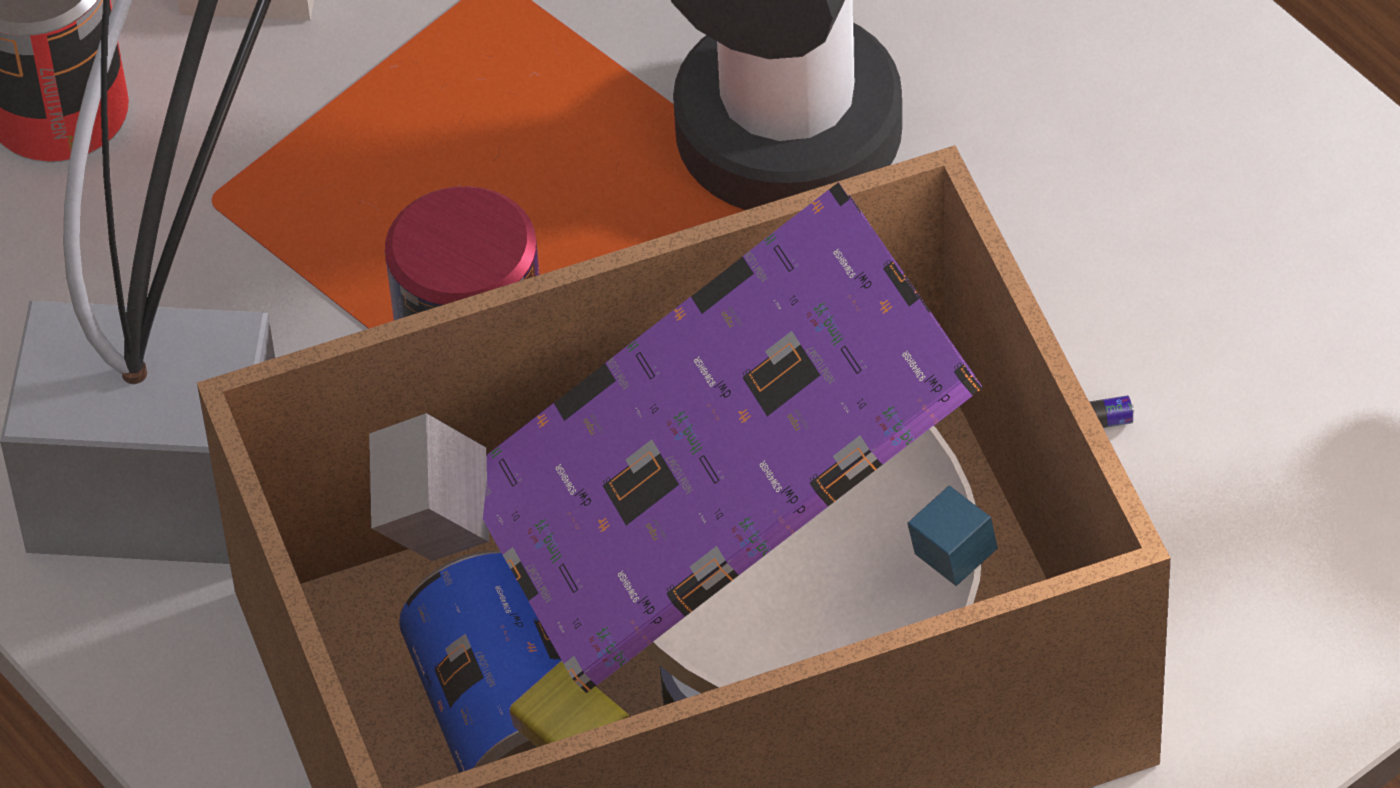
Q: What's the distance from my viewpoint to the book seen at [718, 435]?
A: 253 cm
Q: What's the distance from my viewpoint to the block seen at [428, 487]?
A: 255 cm
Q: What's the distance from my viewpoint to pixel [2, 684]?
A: 364 cm
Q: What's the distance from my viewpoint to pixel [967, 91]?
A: 290 cm
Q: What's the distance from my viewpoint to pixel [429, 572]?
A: 272 cm
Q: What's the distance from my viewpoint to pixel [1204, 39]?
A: 292 cm
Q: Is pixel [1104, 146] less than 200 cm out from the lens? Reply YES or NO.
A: NO
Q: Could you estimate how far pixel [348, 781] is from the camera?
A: 248 cm
